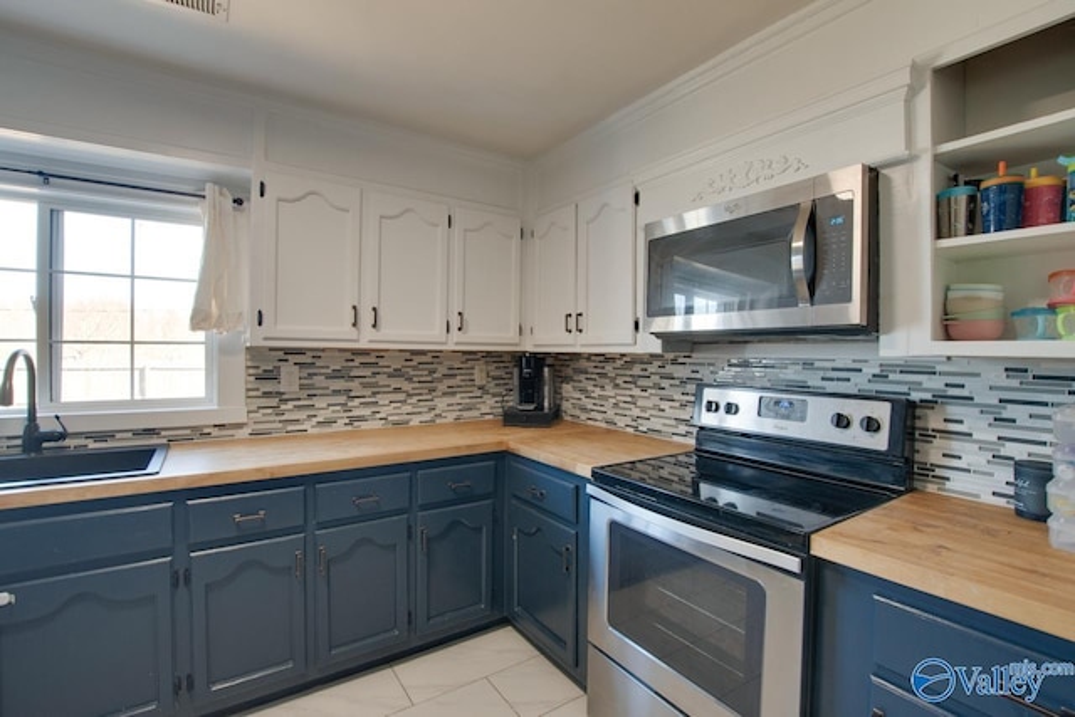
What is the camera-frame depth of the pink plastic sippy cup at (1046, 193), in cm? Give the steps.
Edge pixels: (1035, 167), (1035, 227)
Real span parallel to the image plane ≈ 13.3 cm
Span in the image = 227 − 167 = 60 px
Focal length ≈ 510 px
Distance = focal length × real span ÷ span in the image = 510 × 13.3 ÷ 60 = 113.0 cm
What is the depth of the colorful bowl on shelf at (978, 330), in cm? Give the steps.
Edge pixels: (944, 329), (1004, 329)
Real span parallel to the image plane ≈ 14.4 cm
Span in the image = 1004 − 944 = 60 px
Distance = focal length × real span ÷ span in the image = 510 × 14.4 ÷ 60 = 122.4 cm
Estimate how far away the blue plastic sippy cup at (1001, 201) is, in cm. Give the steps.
Edge pixels: (1001, 160), (997, 232)
Real span parallel to the image plane ≈ 16.7 cm
Span in the image = √((1001 − 997)² + (232 − 160)²) = 72 px
Distance = focal length × real span ÷ span in the image = 510 × 16.7 ÷ 72 = 118.3 cm
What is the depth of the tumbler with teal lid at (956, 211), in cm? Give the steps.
Edge pixels: (957, 185), (957, 237)
Real span parallel to the image plane ≈ 12.4 cm
Span in the image = 237 − 185 = 52 px
Distance = focal length × real span ÷ span in the image = 510 × 12.4 ÷ 52 = 121.6 cm
